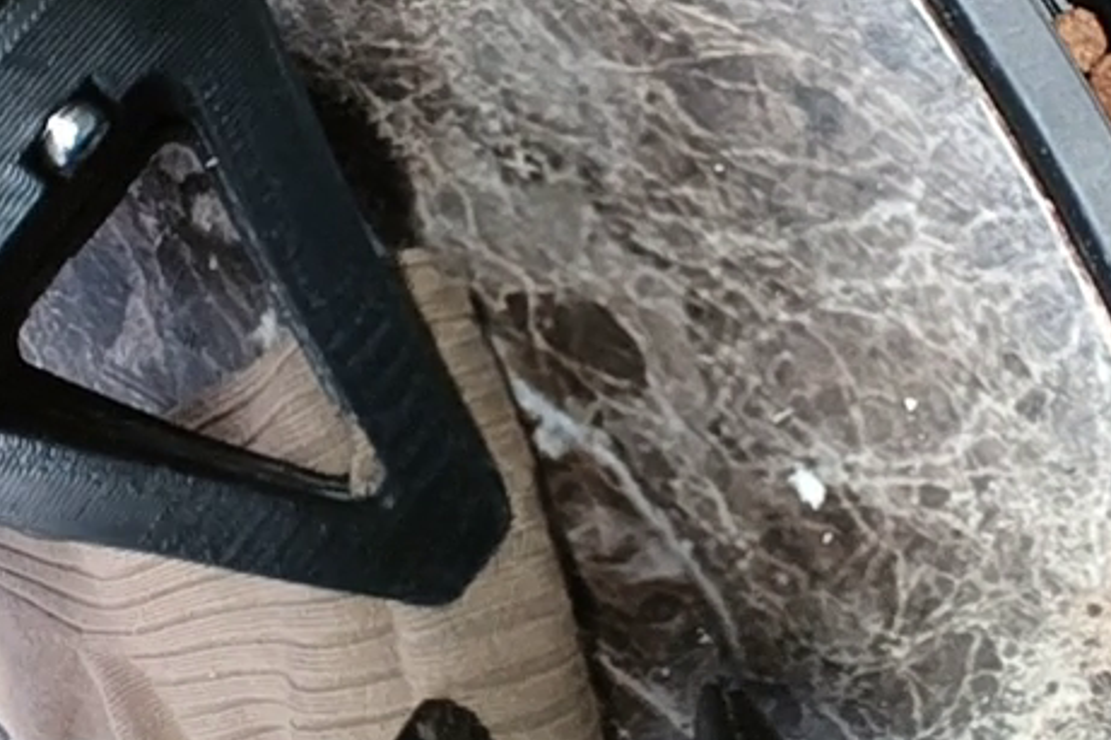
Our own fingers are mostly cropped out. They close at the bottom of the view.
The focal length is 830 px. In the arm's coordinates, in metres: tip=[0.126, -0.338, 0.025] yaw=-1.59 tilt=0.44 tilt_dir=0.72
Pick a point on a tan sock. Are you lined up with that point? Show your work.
Tan sock: at (232, 692)
Spot straight below the gripper: (605, 699)
Offset right in the image: about -0.068 m
Offset up in the image: about -0.017 m
Image right, in the arm's axes = (cos(yaw), sin(yaw)) = (cos(-1.59), sin(-1.59)) = (-0.019, -1.000)
Image up, in the arm's axes = (-sin(yaw), cos(yaw)) = (1.000, -0.019)
Move = offset right * image right + offset up * image up = -0.068 * (-0.019, -1.000) + (-0.017) * (1.000, -0.019) = (-0.016, 0.068) m
New position = tip + move = (0.126, -0.338) + (-0.016, 0.068) = (0.110, -0.270) m
Distance to move = sqrt((-0.016)^2 + 0.068^2) = 0.070 m
Lined up (within 0.02 m)? 0.070 >= 0.02, so no
